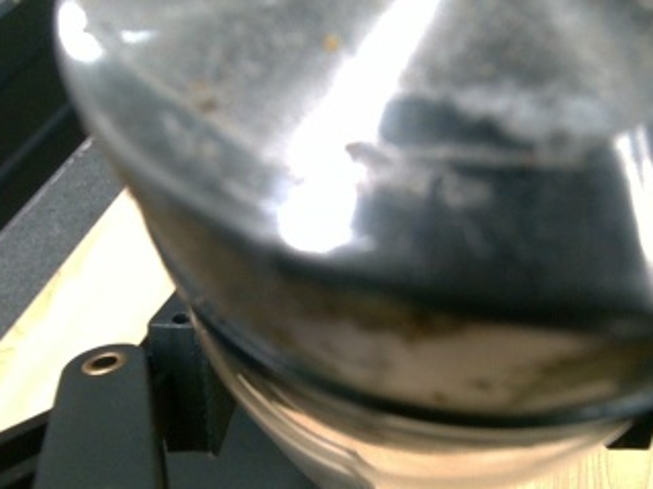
[request] How far into the scene is the spot at pixel <127, 298>, counting from the camera? [cm] Digits only.
[reply] 33.9
[request] depth of the spot at pixel <3, 359>
[cm] Digits only.
[reply] 32.2
[request] How far does the camera sit from the spot at pixel <194, 422>? [cm] Digits only.
[reply] 7.4
[request] Measure how far the spot at pixel <194, 422> and the spot at pixel <162, 341> are from each other. [cm] Digits only.
[reply] 1.5
[request] Estimate how far from the lens the spot at pixel <162, 341> is. [cm] Digits only.
[reply] 7.4
[request] How far do you reckon the spot at pixel <29, 339> is from the spot at pixel <33, 386>? [cm] Digits only.
[reply] 3.9
